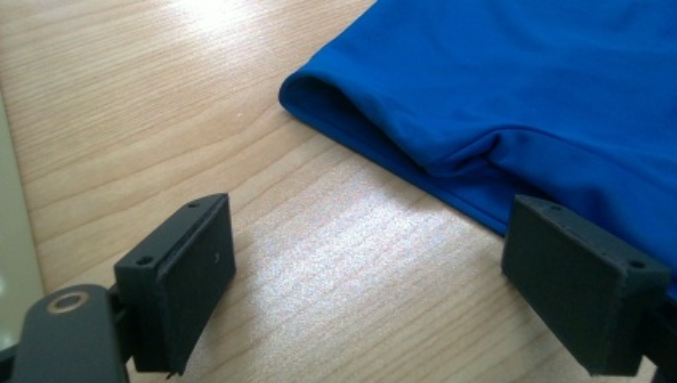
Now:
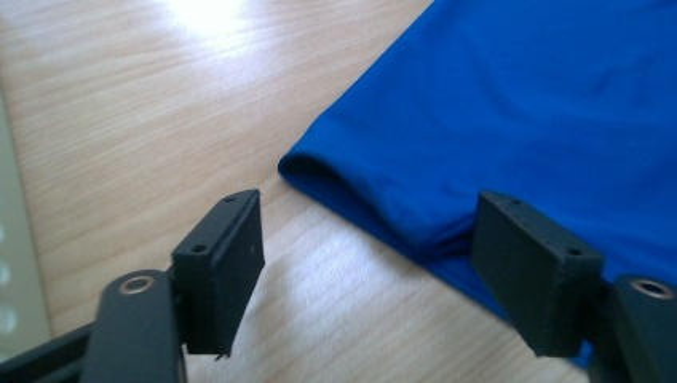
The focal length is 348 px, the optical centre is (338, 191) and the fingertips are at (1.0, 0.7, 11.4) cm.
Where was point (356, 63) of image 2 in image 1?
[361, 0]
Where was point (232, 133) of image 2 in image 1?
[231, 66]
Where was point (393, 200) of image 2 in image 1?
[401, 125]
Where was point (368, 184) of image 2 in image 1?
[375, 104]
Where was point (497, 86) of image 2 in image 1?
[510, 20]
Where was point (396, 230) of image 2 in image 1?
[406, 149]
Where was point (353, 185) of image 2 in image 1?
[360, 105]
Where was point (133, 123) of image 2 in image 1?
[124, 58]
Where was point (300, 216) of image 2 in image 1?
[302, 146]
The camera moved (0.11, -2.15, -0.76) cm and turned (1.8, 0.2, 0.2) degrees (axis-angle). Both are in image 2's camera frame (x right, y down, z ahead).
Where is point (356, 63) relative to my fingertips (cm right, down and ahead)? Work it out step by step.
In image 1: (361, 0)
Lens distortion: small
Corrected for the turn = (361, 0) rotated by (-1.8, -0.2, -0.2) degrees = (359, 14)
Parallax in y = 14 - 63 = -49 px
Pixels from centre = 14 - 191 = -177 px
Depth = (focal length · move down - pixels from centre · move ahead) / parallax = (348 · (-2.15) - (-177) · (-0.76)) / (-49) = (-748.2 - 134.52) / (-49) = -882.72 / (-49) = 18.0 cm
Right of the camera = (x - centre x) · depth / focal length = (356 - 338) · 18.0 / 348 = 0.9 cm
Down from the camera = (y - centre y) · depth / focal length = (63 - 191) · 18.0 / 348 = -6.6 cm
Offset = (right, down, depth) - fingertips = (0.9, -6.6, 18.0) - (1.0, 0.7, 11.4) = (-0.1, -7.3, 6.6) cm
Between the fingers? no
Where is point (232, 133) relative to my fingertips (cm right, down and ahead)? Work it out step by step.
In image 1: (231, 66)
Lens distortion: small
Corrected for the turn = (231, 66) rotated by (-1.8, -0.2, -0.2) degrees = (230, 78)
Parallax in y = 78 - 133 = -55 px
Pixels from centre = 78 - 191 = -113 px
Depth = (focal length · move down - pixels from centre · move ahead) / parallax = (348 · (-2.15) - (-113) · (-0.76)) / (-55) = (-748.2 - 85.88) / (-55) = -834.08 / (-55) = 15.2 cm
Right of the camera = (x - centre x) · depth / focal length = (232 - 338) · 15.2 / 348 = -4.6 cm
Down from the camera = (y - centre y) · depth / focal length = (133 - 191) · 15.2 / 348 = -2.5 cm
Offset = (right, down, depth) - fingertips = (-4.6, -2.5, 15.2) - (1.0, 0.7, 11.4) = (-5.6, -3.2, 3.8) cm
Between the fingers? no
